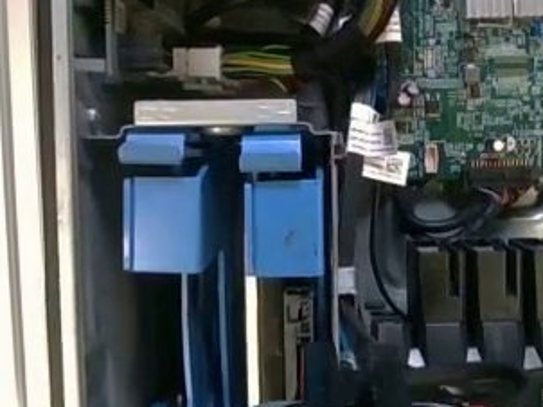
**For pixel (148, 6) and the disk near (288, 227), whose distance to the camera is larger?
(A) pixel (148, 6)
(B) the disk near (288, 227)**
(A) pixel (148, 6)

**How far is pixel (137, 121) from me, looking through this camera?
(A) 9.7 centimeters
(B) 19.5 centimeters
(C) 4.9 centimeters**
(B) 19.5 centimeters

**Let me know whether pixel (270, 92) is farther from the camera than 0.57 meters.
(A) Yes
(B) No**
(B) No

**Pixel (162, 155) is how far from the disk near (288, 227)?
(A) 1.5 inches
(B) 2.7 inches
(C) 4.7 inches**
(A) 1.5 inches

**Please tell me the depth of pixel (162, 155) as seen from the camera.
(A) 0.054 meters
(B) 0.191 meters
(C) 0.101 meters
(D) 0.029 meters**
(B) 0.191 meters

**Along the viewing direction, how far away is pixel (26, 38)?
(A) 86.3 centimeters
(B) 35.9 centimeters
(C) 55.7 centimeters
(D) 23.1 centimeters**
(B) 35.9 centimeters

